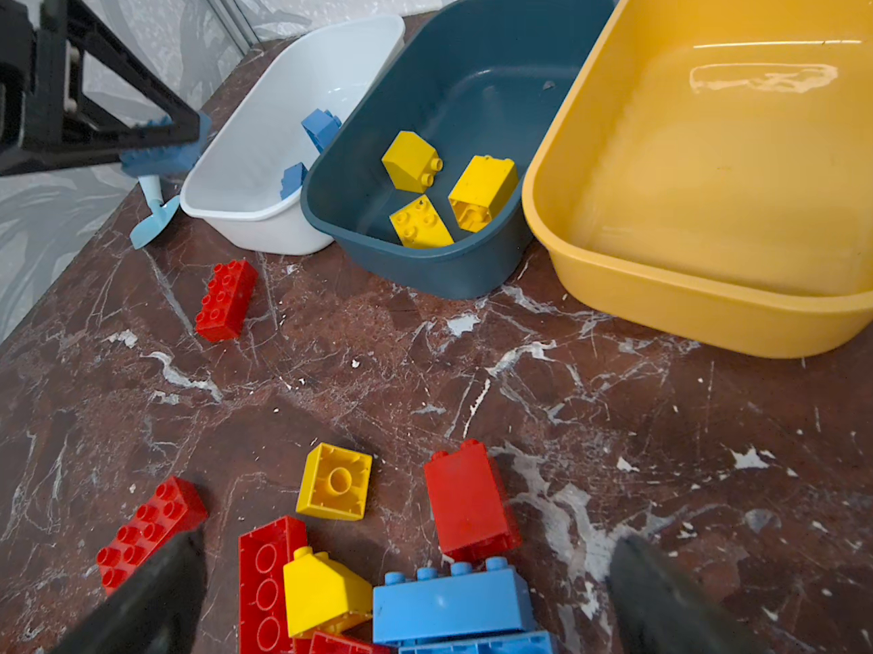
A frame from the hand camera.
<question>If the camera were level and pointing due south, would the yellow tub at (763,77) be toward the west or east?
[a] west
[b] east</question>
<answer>[a] west</answer>
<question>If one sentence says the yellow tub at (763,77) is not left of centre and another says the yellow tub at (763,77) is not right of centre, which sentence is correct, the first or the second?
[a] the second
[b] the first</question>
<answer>[b] the first</answer>
